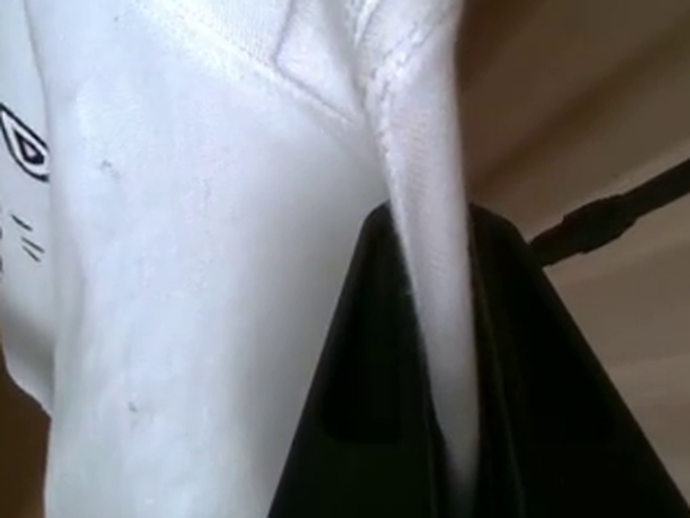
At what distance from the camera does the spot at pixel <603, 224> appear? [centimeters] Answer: Around 48.4 cm.
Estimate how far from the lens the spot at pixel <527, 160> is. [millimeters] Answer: Around 914 mm.
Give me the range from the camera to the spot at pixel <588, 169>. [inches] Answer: Around 32.9 in.
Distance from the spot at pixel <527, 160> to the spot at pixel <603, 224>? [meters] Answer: Around 0.447 m.
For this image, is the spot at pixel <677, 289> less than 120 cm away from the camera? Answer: Yep.
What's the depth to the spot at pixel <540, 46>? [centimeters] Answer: Around 76.7 cm.
